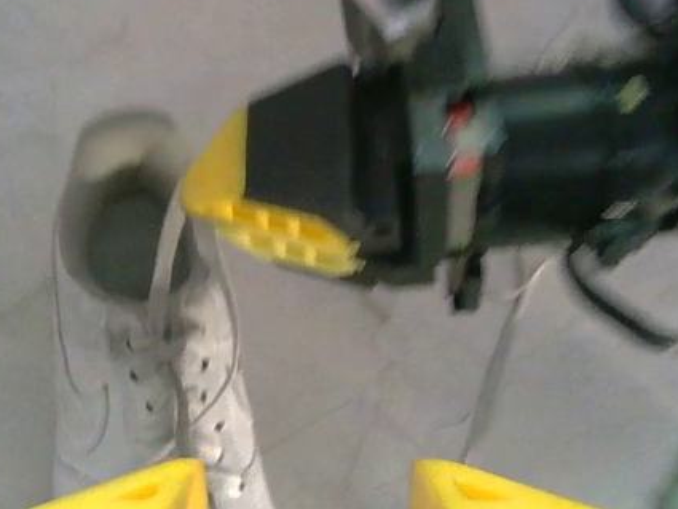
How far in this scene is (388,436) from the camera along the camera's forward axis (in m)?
0.361

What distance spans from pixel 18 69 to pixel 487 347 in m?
0.363

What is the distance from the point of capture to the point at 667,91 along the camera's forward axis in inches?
7.09

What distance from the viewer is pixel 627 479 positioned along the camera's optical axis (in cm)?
39.6

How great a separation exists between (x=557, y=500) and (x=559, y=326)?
1.263ft

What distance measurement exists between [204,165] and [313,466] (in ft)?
0.653

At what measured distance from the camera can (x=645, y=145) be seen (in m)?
0.175

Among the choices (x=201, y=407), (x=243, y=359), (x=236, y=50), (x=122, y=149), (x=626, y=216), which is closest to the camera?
(x=626, y=216)

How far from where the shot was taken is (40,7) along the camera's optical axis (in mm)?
443

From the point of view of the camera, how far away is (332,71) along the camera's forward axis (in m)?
0.198

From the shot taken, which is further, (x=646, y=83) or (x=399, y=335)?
(x=399, y=335)

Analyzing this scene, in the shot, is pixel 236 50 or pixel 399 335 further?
pixel 236 50

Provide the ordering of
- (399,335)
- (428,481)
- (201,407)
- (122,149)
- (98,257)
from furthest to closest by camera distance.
(399,335) > (98,257) > (122,149) > (201,407) > (428,481)

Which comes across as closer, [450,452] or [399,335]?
[450,452]

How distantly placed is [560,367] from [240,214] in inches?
11.78

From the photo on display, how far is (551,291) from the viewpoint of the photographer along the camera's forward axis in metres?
0.456

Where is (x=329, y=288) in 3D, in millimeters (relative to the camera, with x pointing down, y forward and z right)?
(21, 399, -6)

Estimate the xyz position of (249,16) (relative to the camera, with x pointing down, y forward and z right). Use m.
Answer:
(-0.194, 0.507, -0.073)

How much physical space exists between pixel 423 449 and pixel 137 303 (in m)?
0.198

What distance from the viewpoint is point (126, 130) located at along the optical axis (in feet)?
0.888

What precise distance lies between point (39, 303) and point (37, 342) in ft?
0.075

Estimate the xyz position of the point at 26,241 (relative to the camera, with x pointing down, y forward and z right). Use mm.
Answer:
(-7, 350, -180)

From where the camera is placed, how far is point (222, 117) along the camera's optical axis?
1.454 ft
